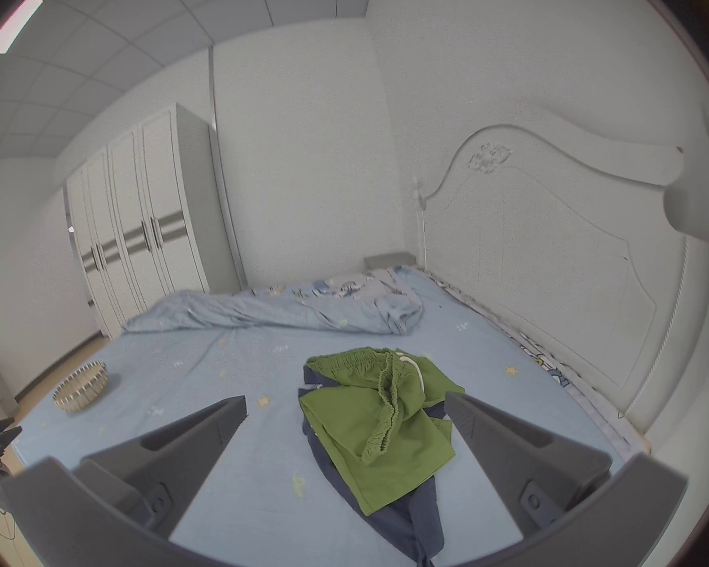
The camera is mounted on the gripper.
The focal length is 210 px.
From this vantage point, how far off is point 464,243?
865 millimeters
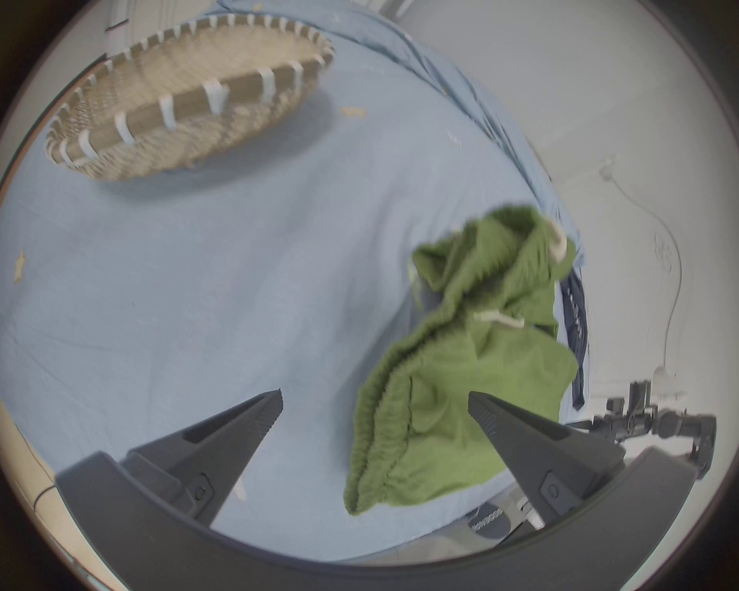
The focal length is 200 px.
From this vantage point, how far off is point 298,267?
138 millimeters
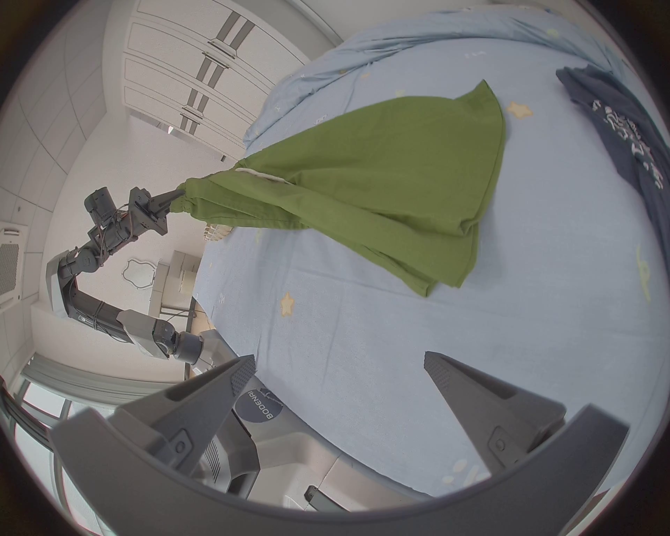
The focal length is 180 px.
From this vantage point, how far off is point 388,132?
201 millimeters
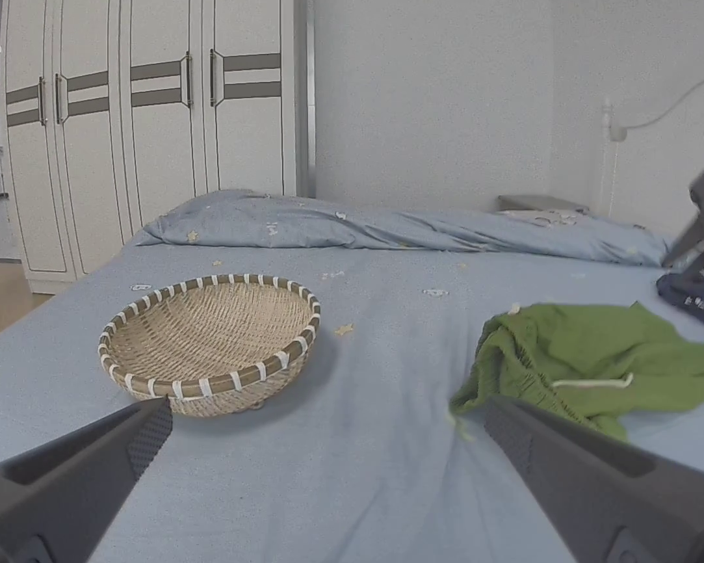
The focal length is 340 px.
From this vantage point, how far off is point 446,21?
1562 millimeters
